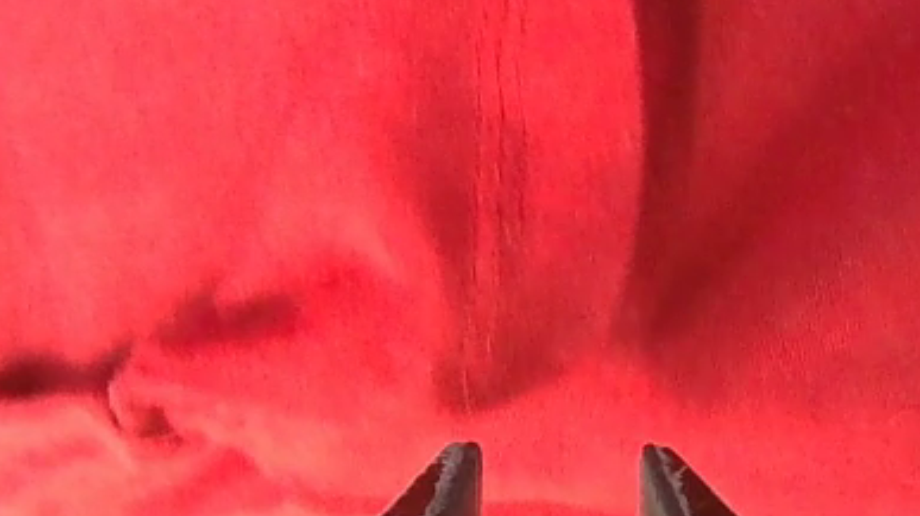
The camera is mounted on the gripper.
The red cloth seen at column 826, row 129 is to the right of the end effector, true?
Yes
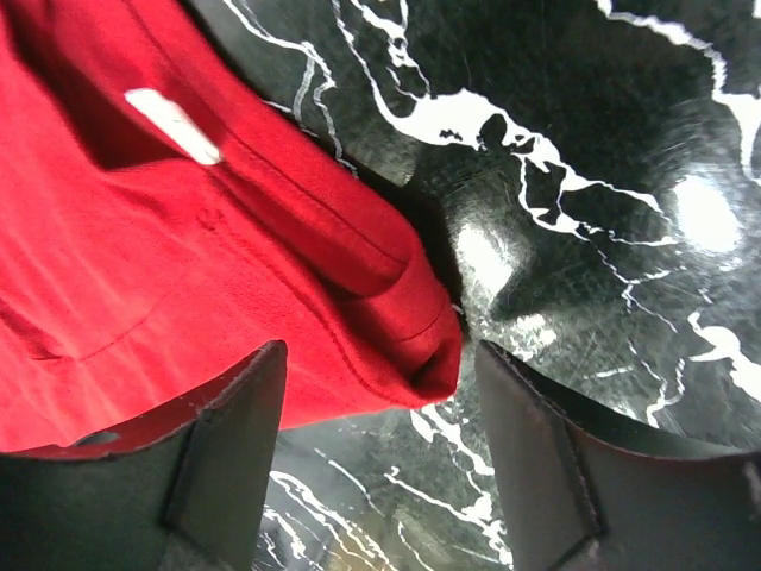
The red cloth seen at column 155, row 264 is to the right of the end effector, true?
No
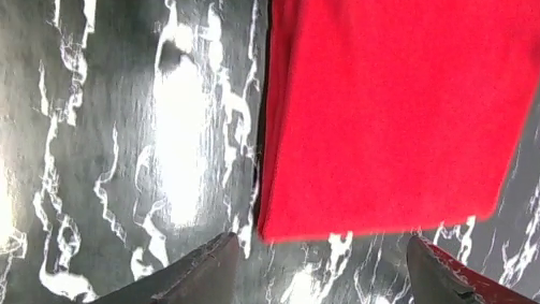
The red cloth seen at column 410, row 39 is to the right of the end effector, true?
Yes
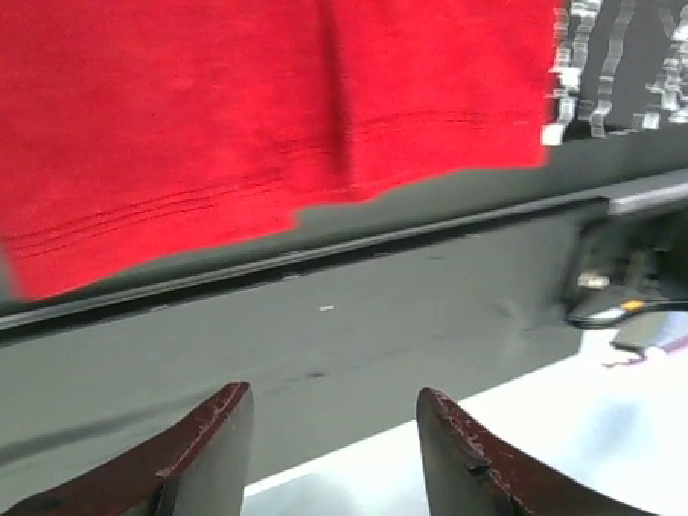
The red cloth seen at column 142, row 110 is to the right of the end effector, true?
No
